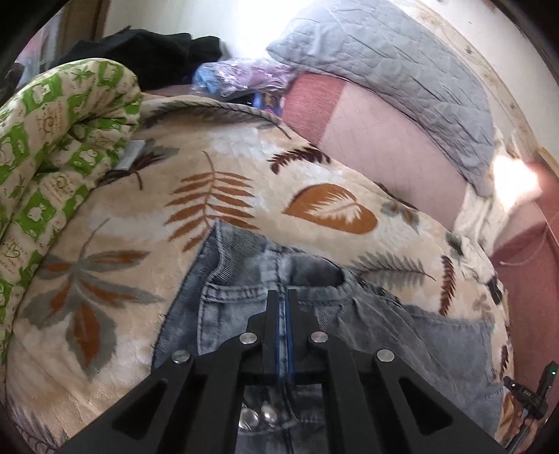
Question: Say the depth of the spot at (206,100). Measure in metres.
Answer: 0.287 meters.

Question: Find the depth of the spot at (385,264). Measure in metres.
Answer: 0.287 meters.

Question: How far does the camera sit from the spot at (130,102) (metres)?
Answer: 0.181 meters.

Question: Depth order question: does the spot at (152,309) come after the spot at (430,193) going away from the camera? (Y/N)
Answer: N.

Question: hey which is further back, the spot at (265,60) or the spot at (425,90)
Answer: The spot at (265,60).

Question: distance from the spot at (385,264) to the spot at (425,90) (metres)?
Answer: 0.363 meters.

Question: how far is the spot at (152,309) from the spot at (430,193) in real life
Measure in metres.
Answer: 0.566 meters.

